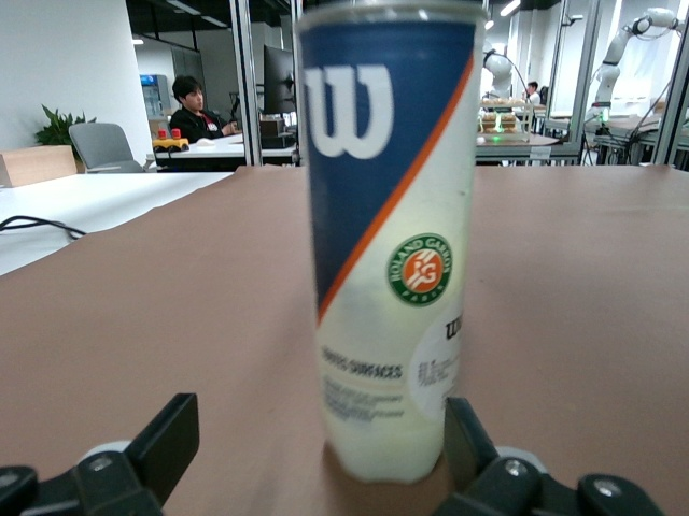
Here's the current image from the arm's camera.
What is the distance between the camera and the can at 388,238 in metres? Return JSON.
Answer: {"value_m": 0.158}
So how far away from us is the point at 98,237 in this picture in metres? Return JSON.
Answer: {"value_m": 0.625}
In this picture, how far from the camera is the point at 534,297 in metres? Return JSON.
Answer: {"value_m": 0.396}
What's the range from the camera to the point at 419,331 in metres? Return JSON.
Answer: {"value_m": 0.175}
